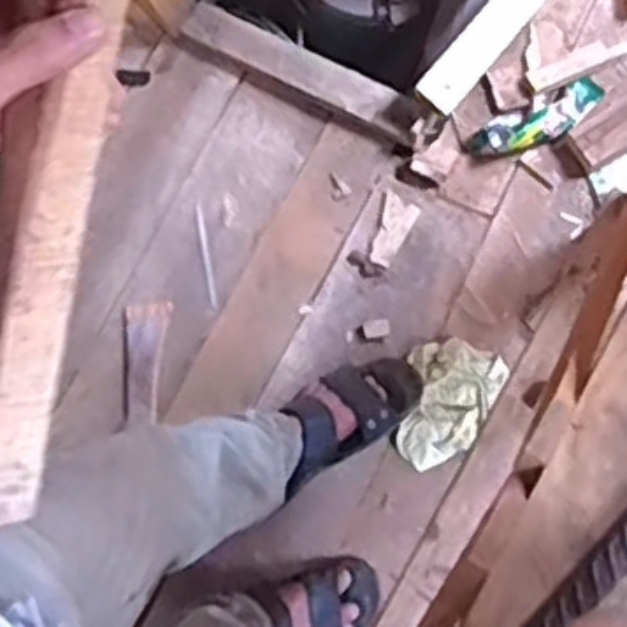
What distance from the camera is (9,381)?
1.800 ft

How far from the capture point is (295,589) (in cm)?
130.1

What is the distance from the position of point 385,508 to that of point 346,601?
0.116 metres

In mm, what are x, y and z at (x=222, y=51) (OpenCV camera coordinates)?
(-126, -365, 1439)

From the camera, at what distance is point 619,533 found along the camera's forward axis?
0.694 m

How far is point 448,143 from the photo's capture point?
54.61 inches

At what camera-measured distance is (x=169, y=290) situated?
1404 millimetres

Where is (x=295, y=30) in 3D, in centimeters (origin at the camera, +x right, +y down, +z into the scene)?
(-3.0, -46.5, 168.5)

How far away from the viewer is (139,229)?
55.18 inches

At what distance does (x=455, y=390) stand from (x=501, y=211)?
248 millimetres

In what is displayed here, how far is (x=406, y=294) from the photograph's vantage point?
1.374 metres

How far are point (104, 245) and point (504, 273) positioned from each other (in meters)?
0.517

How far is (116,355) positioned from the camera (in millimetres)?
1368

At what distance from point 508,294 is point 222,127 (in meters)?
0.458

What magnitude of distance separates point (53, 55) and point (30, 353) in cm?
17.3

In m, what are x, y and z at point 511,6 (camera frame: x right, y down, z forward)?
(0.261, -0.407, 1.322)

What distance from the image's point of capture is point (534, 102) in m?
1.370

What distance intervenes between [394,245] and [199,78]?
1.198 feet
